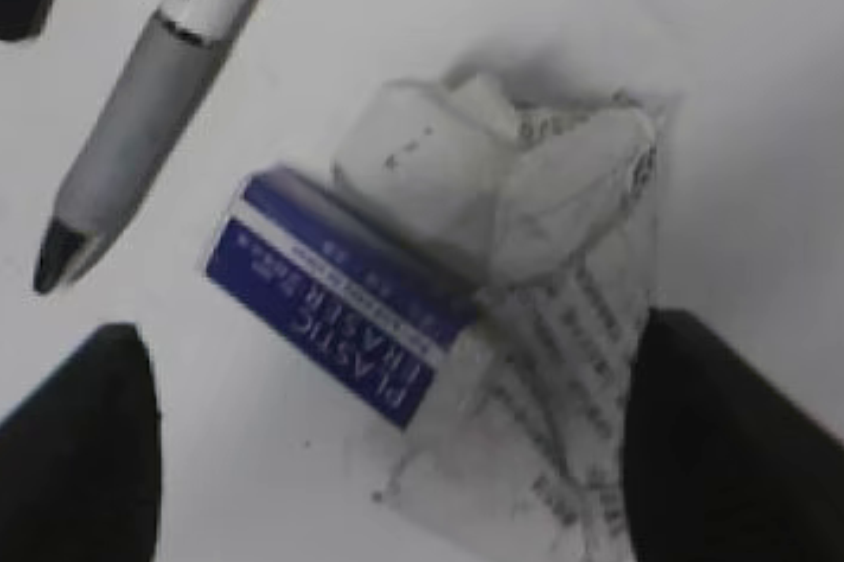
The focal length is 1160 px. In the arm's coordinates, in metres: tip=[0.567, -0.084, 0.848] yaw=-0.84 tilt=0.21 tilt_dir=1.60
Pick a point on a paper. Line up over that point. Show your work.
Paper: at (555, 259)
Where the gripper would land: (454, 205)
Gap right in the picture: about 0.016 m
Gap up in the picture: about -0.002 m
Picture right, in the arm's axes = (cos(yaw), sin(yaw)) = (cos(-0.84), sin(-0.84)) = (0.667, -0.745)
Picture up, in the arm's axes = (-sin(yaw), cos(yaw)) = (0.745, 0.667)
Move = gap right * picture right + gap up * picture up = 0.016 * (0.667, -0.745) + (-0.002) * (0.745, 0.667) = (0.009, -0.013) m
Goal = tip + move = (0.567, -0.084) + (0.009, -0.013) = (0.576, -0.097) m
Distance to move = sqrt(0.009^2 + (-0.013)^2) = 0.016 m
Lined up already (within 0.02 m)? 0.016 < 0.02, so yes
